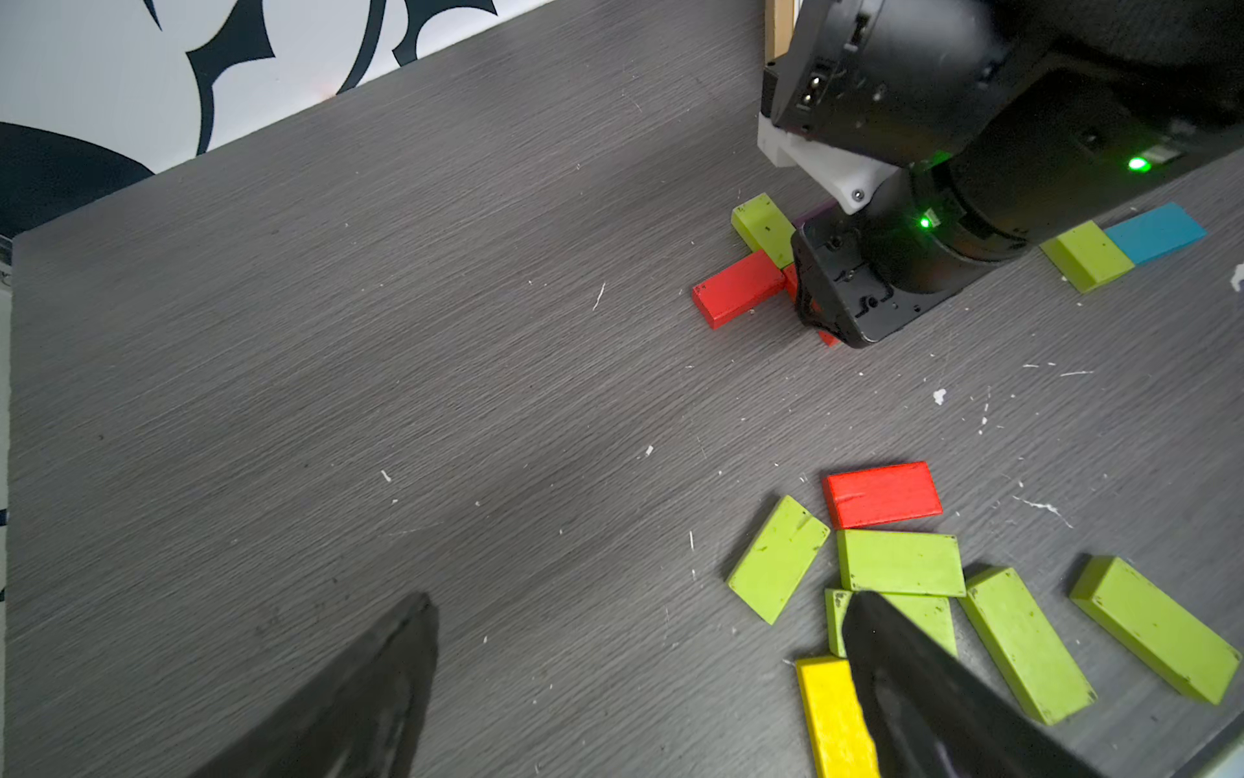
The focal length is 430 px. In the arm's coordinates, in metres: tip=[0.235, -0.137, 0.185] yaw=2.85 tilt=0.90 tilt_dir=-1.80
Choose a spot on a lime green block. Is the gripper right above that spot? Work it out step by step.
Lime green block: pixel (1047, 682)
Going straight down, the gripper lands at: (657, 600)
Offset right in the picture ≈ 0.193 m
Offset up in the picture ≈ -0.034 m
Picture right, in the arm's axes = (cos(yaw), sin(yaw)) = (cos(2.85), sin(2.85)) = (-0.958, 0.287)
Picture up, in the arm's axes = (-sin(yaw), cos(yaw)) = (-0.287, -0.958)
Move = offset right · picture right + offset up · picture up = 0.193 · (-0.958, 0.287) + (-0.034) · (-0.287, -0.958) = (-0.175, 0.088) m
New position = tip + move = (0.235, -0.137) + (-0.175, 0.088) = (0.060, -0.049) m
Distance to move = √((-0.175)² + 0.088²) = 0.196 m
Lined up (within 0.02 m)? 0.196 ≥ 0.02, so no
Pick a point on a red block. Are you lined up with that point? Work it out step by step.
Red block: pixel (883, 495)
Going straight down, the gripper lands at: (657, 600)
Offset right in the picture ≈ 0.133 m
Offset up in the picture ≈ 0.051 m
Picture right, in the arm's axes = (cos(yaw), sin(yaw)) = (cos(2.85), sin(2.85)) = (-0.958, 0.287)
Picture up, in the arm's axes = (-sin(yaw), cos(yaw)) = (-0.287, -0.958)
Move = offset right · picture right + offset up · picture up = 0.133 · (-0.958, 0.287) + 0.051 · (-0.287, -0.958) = (-0.142, -0.011) m
New position = tip + move = (0.235, -0.137) + (-0.142, -0.011) = (0.093, -0.148) m
Distance to move = √((-0.142)² + (-0.011)²) = 0.142 m
Lined up (within 0.02 m)? 0.142 ≥ 0.02, so no
